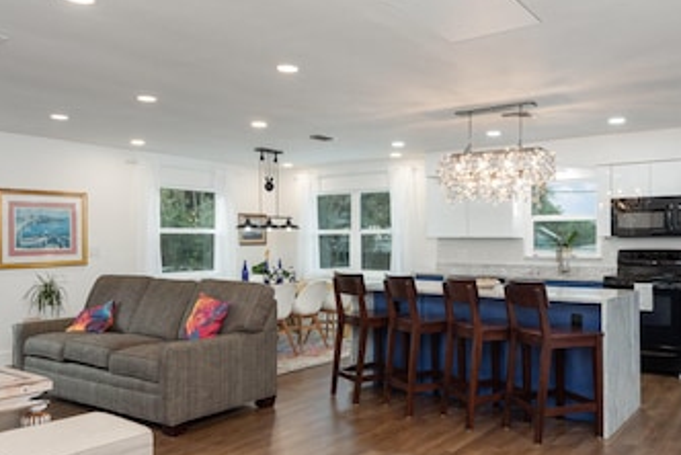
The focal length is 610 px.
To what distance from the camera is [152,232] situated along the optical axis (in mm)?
8134

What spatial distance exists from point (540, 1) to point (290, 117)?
10.4 ft

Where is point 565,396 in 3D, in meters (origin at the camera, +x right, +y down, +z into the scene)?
(1.66, 1.25, 4.29)

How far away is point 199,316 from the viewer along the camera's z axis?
4890 mm

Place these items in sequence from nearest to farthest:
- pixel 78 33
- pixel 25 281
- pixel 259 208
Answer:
pixel 78 33 < pixel 25 281 < pixel 259 208

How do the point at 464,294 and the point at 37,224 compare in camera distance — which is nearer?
the point at 464,294

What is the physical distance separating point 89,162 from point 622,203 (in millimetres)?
6175

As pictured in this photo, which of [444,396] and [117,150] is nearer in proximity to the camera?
[444,396]

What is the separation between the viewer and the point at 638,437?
3921mm

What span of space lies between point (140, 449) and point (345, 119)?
3.64 meters

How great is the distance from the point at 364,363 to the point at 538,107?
2.66 m

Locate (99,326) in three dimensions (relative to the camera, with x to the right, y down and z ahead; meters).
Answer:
(-2.14, 0.90, 5.63)

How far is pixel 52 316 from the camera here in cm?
713

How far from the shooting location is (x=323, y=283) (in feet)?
24.0

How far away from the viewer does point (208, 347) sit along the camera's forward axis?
14.8 ft

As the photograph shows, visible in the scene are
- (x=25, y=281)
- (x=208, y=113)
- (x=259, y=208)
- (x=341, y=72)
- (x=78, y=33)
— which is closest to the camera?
(x=78, y=33)

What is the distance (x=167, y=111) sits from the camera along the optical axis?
5610mm

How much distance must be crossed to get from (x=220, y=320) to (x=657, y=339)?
13.8 ft

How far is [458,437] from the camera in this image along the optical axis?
4.01 meters

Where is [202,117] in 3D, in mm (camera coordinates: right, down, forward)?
(-1266, -1012, 5810)

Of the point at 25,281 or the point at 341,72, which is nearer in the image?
the point at 341,72

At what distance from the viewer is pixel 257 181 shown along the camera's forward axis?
9700 mm

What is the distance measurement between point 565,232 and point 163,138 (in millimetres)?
4733
